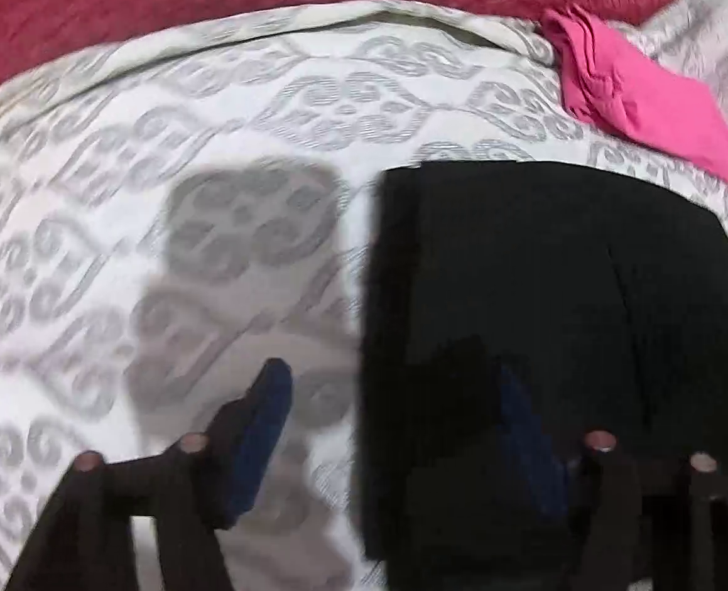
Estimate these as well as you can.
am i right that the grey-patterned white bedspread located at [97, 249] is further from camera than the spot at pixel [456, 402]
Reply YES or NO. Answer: YES.
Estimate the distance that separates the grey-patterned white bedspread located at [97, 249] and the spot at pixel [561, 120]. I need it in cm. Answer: 33.5 cm.
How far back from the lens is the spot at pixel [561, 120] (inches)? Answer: 10.1 in.
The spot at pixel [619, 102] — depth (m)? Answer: 0.254 m.
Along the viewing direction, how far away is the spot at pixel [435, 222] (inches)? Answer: 6.8 in.
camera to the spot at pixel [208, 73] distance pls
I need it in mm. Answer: 211 mm.
